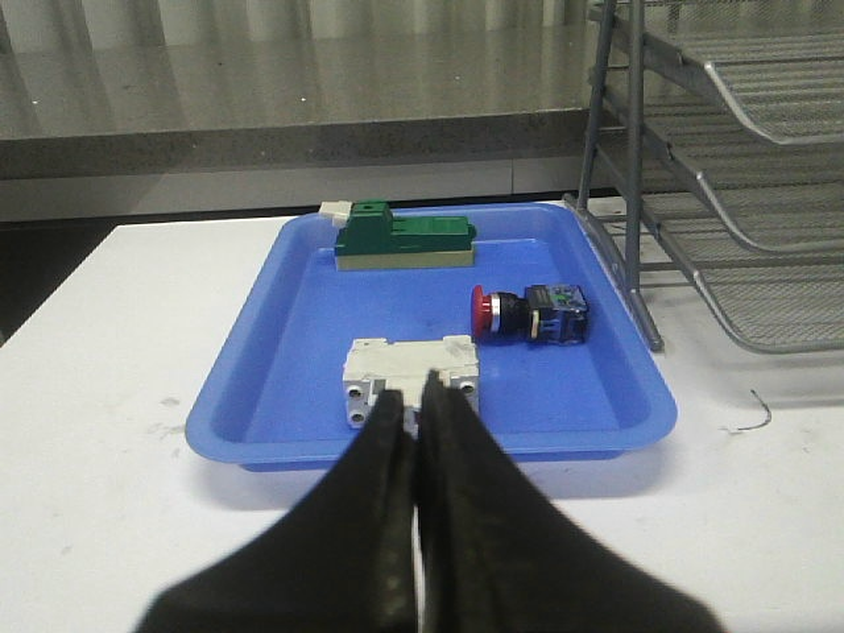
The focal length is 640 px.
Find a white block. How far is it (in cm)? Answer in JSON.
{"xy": [410, 376], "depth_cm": 36.0}
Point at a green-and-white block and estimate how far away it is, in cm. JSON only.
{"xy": [398, 238], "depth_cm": 54.1}
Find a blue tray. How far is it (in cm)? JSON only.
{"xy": [317, 420], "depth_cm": 38.4}
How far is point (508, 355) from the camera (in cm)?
43.1
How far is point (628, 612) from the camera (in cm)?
5.8
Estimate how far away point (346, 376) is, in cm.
36.2
